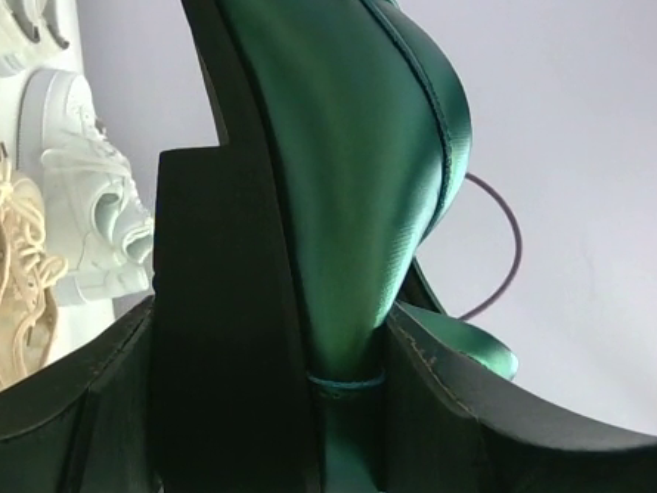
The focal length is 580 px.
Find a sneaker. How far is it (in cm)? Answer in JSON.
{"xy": [101, 225], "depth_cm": 67.2}
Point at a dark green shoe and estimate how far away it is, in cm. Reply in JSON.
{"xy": [291, 226], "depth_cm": 12.8}
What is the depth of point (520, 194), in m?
0.88
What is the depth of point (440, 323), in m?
0.15
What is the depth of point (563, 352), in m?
0.88
